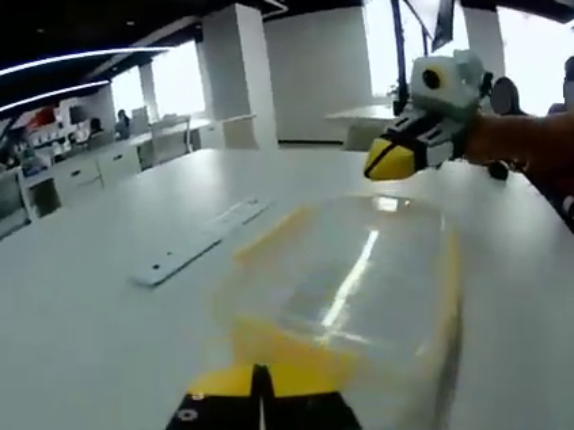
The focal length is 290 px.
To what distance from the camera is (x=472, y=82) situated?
235 mm

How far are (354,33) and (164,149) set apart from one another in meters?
3.983

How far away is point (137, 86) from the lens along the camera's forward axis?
582.5cm

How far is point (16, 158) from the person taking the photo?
11.728 ft

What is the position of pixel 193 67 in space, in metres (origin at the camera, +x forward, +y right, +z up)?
(5.450, -1.967, 3.296)

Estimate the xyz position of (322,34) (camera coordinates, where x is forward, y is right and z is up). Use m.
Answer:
(4.500, 0.730, 3.329)

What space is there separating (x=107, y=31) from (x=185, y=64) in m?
2.227

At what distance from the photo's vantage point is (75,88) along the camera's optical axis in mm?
5189

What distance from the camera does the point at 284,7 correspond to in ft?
14.060

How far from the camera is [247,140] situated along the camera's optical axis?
4054 mm

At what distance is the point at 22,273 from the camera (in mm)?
319

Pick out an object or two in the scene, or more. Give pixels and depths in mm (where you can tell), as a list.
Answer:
- white table [22,356]
- clear plastic storage box [354,296]
- white power strip [198,248]: 364 mm

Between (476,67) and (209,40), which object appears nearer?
(476,67)

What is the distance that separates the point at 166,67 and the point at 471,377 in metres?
7.282

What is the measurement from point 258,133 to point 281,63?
175.5 cm

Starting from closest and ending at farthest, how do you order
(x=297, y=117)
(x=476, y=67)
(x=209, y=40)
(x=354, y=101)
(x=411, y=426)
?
(x=411, y=426) → (x=476, y=67) → (x=209, y=40) → (x=354, y=101) → (x=297, y=117)

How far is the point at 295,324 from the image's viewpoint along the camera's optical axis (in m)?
0.228

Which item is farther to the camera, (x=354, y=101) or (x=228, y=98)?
(x=354, y=101)
